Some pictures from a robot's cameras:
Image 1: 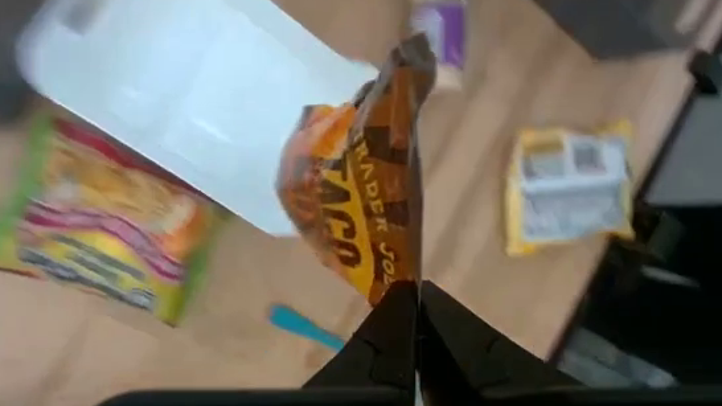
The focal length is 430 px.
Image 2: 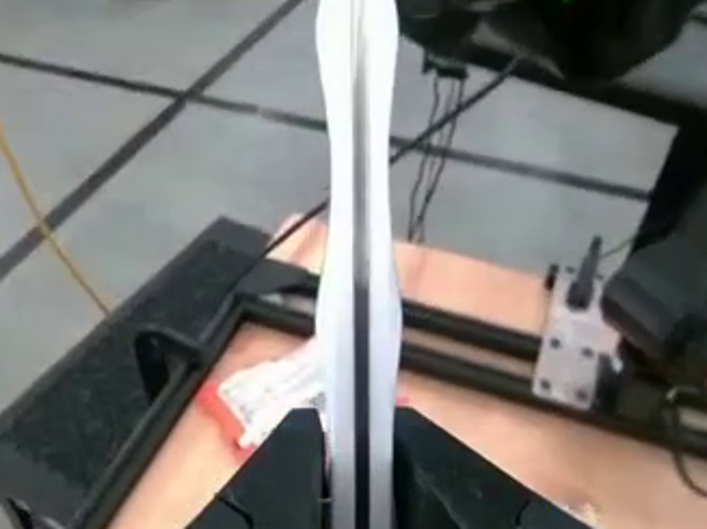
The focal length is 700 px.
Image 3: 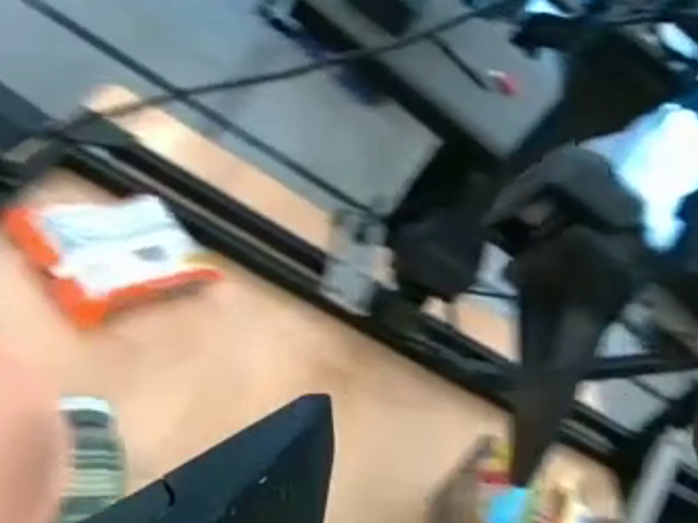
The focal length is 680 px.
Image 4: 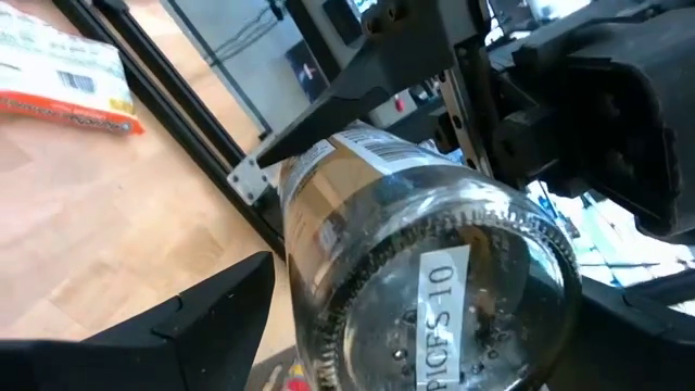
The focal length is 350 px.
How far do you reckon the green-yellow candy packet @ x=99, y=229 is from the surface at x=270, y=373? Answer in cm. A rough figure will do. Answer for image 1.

From the green-yellow candy packet @ x=99, y=229 to the surface at x=270, y=373 it is 19 cm.

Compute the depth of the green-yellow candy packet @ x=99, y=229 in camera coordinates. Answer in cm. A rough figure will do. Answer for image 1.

The z-distance from the camera to the green-yellow candy packet @ x=99, y=229 is 30 cm.

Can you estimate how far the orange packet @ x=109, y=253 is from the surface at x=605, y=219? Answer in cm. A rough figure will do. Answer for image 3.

Between the surface at x=605, y=219 and the orange packet @ x=109, y=253, the distance is 49 cm.

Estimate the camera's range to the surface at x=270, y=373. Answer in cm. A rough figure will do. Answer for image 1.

The distance between the lens and the surface at x=270, y=373 is 38 cm.

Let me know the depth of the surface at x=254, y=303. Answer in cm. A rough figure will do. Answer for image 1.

The depth at the surface at x=254, y=303 is 37 cm.

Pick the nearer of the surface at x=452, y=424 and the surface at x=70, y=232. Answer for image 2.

For the surface at x=452, y=424 versus the surface at x=70, y=232, closer to the camera is the surface at x=452, y=424.

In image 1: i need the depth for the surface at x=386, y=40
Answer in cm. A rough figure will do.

The surface at x=386, y=40 has a depth from the camera of 38 cm.

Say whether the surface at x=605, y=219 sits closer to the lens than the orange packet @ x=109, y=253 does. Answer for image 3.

Yes

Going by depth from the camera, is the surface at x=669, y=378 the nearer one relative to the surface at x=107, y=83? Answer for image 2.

Yes

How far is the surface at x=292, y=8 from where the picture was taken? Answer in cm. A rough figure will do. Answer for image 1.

The depth at the surface at x=292, y=8 is 36 cm.

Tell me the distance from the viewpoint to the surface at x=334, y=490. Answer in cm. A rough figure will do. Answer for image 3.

Judging by eye, the surface at x=334, y=490 is 58 cm from the camera.

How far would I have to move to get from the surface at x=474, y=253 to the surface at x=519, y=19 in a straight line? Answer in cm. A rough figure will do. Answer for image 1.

The real-world distance between the surface at x=474, y=253 and the surface at x=519, y=19 is approximately 23 cm.

